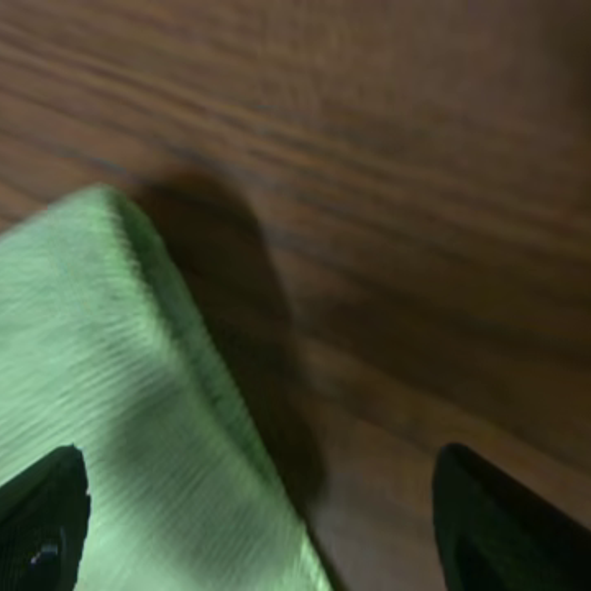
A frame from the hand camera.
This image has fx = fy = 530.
In the tool frame, the up-or-down offset from the tool line to the lime-green cloth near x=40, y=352 is 0.5 cm up.
Along the tool axis, the lime-green cloth sits beyond the tool tip by 3.8 cm.
The left/right gap between the gripper fingers and the lime-green cloth measures 5.1 cm left.
